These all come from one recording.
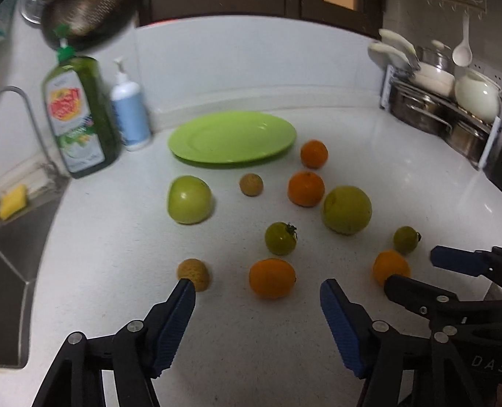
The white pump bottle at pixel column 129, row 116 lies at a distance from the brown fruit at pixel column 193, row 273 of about 33.1 centimeters.
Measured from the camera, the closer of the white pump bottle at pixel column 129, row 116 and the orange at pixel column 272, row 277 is the orange.
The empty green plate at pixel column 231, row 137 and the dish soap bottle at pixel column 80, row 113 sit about 27.6 centimeters from each other.
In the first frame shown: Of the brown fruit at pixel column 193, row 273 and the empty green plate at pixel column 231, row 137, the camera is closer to the brown fruit.
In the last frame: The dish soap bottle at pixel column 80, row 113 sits 27.0 centimeters from the camera.
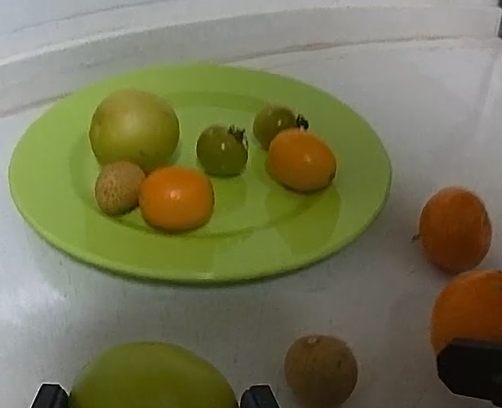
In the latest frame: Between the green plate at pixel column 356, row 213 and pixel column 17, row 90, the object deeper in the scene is pixel column 17, row 90.
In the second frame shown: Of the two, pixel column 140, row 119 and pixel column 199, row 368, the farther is pixel column 140, row 119.
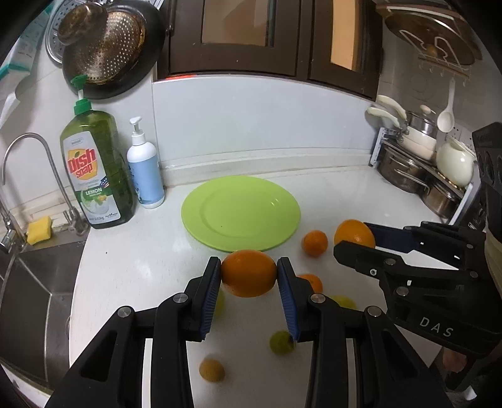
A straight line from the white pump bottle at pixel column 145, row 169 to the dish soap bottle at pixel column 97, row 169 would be 9.3 centimeters long.
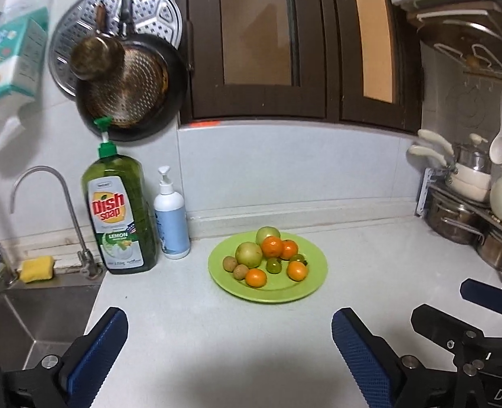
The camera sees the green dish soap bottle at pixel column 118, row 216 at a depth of 38.1 centimeters.
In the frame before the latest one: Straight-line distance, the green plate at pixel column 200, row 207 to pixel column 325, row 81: 52.8 centimeters.
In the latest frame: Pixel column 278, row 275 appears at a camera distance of 42.8 centimeters.
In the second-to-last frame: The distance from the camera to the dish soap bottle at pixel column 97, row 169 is 24.1 centimeters.
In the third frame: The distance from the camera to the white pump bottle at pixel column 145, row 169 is 31.1 centimeters.
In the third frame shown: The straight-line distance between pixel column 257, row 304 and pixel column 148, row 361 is 16.0 centimeters.
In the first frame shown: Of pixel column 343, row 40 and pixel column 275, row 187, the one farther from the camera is pixel column 343, row 40.
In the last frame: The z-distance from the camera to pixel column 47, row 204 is 44.8 centimeters.
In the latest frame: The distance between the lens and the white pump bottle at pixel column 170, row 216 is 44.1 centimeters.
